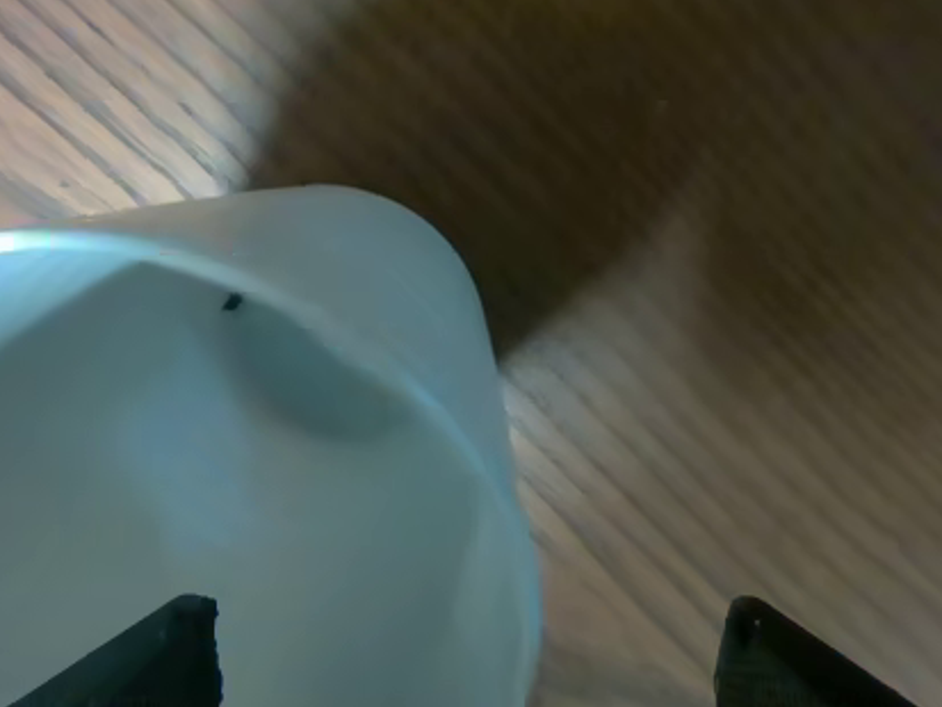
Does the end effector need a leftward or rightward shift to align with the white cup? Left
In the robot's wrist image, does the tool tip move up or down to aim at the white cup? Up
How far back from the lens is the white cup (mm)? 137 mm
